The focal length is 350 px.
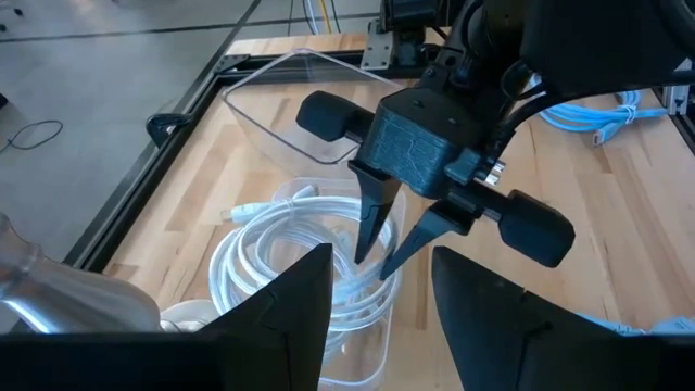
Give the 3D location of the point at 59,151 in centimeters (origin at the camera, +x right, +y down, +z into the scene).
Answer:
(-179.4, -29.9, 214.0)

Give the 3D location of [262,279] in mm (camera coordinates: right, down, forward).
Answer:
(-66, 60, 263)

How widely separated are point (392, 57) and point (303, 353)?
63.0 cm

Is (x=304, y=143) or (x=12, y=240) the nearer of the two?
(x=12, y=240)

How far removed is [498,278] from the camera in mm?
81

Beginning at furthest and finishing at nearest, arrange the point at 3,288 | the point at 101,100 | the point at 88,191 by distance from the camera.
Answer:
the point at 101,100
the point at 88,191
the point at 3,288

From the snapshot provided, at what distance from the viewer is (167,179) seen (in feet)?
1.776

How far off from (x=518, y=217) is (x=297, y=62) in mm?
571

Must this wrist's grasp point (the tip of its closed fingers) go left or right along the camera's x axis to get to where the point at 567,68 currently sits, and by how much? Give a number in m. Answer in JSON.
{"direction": "right", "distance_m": 0.077}

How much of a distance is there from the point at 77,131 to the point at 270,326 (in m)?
2.859

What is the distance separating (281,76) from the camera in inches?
26.74

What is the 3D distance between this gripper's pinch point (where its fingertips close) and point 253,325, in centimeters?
5.6

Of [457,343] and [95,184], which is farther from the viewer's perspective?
[95,184]

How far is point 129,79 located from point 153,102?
0.488m

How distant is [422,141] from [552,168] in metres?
0.356

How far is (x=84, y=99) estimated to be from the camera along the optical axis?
2.537 metres

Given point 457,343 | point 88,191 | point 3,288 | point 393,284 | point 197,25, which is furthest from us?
point 197,25

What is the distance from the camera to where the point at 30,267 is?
0.181 m

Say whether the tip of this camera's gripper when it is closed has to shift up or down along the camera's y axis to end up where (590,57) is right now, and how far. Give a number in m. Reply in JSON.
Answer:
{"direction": "up", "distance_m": 0.074}

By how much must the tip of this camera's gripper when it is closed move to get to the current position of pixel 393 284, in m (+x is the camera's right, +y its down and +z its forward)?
(0.023, 0.047, 0.166)

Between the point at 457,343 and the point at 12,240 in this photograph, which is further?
the point at 12,240

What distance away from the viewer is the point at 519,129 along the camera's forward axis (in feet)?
1.677

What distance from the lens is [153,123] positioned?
59.4cm

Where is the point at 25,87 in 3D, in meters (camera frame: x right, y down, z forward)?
(-2.601, -0.901, 2.786)

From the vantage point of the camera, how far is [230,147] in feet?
1.882

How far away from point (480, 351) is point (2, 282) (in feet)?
0.732

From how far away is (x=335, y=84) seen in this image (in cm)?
64.8
